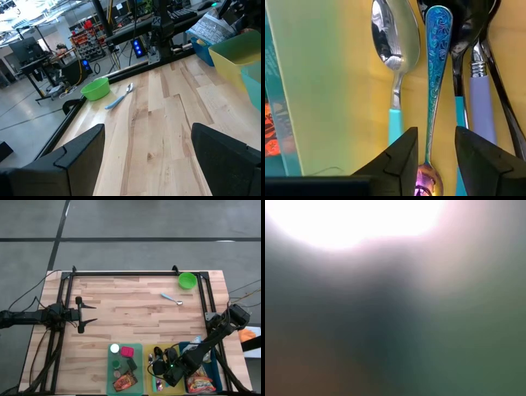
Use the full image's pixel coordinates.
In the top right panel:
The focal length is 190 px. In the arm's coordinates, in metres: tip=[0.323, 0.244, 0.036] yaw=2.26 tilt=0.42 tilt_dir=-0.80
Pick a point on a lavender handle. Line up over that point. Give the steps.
Lavender handle: pixel (482, 105)
Going straight down, the gripper lands at: (454, 117)
Error right in the image ≈ 0.017 m
Error up in the image ≈ 0.009 m
Image right, in the arm's axes = (cos(yaw), sin(yaw)) = (cos(2.26), sin(2.26)) = (-0.636, 0.772)
Image up, in the arm's axes = (-sin(yaw), cos(yaw)) = (-0.772, -0.636)
Move = error right × image right + error up × image up = 0.017 × (-0.636, 0.772) + 0.009 × (-0.772, -0.636) = (-0.018, 0.007) m
New position = tip + move = (0.323, 0.244) + (-0.018, 0.007) = (0.305, 0.251) m
Length of the move = √((-0.018)² + 0.007²) = 0.019 m
Lined up before the move (within 0.02 m)? 0.019 < 0.02, so yes
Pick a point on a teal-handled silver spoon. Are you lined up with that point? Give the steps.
Teal-handled silver spoon: pixel (392, 53)
Going straight down, the gripper lands at: (454, 117)
Error right in the image ≈ -0.045 m
Error up in the image ≈ 0.042 m
Image right, in the arm's axes = (cos(yaw), sin(yaw)) = (cos(2.26), sin(2.26)) = (-0.636, 0.772)
Image up, in the arm's axes = (-sin(yaw), cos(yaw)) = (-0.772, -0.636)
Move = error right × image right + error up × image up = -0.045 × (-0.636, 0.772) + 0.042 × (-0.772, -0.636) = (-0.004, -0.061) m
New position = tip + move = (0.323, 0.244) + (-0.004, -0.061) = (0.319, 0.183) m
Length of the move = √((-0.004)² + (-0.061)²) = 0.061 m
Lined up (within 0.02 m)? 0.061 ≥ 0.02, so no
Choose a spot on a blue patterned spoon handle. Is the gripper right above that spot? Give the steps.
Blue patterned spoon handle: pixel (437, 64)
Going straight down, the gripper lands at: (454, 117)
Error right in the image ≈ -0.013 m
Error up in the image ≈ 0.036 m
Image right, in the arm's axes = (cos(yaw), sin(yaw)) = (cos(2.26), sin(2.26)) = (-0.636, 0.772)
Image up, in the arm's axes = (-sin(yaw), cos(yaw)) = (-0.772, -0.636)
Move = error right × image right + error up × image up = -0.013 × (-0.636, 0.772) + 0.036 × (-0.772, -0.636) = (-0.020, -0.033) m
New position = tip + move = (0.323, 0.244) + (-0.020, -0.033) = (0.303, 0.211) m
Length of the move = √((-0.020)² + (-0.033)²) = 0.039 m
Lined up (within 0.02 m)? 0.039 ≥ 0.02, so no
